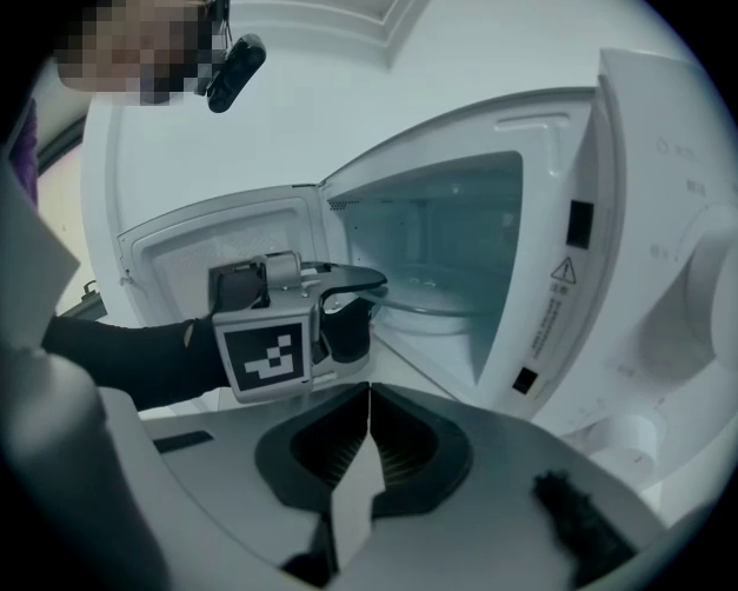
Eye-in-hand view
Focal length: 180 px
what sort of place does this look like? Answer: indoors, by a plain white wall
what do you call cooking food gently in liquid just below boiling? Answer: simmering
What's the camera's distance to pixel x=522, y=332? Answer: 0.089 m
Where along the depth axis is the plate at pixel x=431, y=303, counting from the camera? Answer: 0.291 m
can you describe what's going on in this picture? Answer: a fisheye view looks past a gripper at a white microwave with its door open. another gripper with a black and white square marker is in front of it, with a dark-sleeved arm behind. part of a person's head is pixelated at the top left.
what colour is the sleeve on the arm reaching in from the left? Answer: black
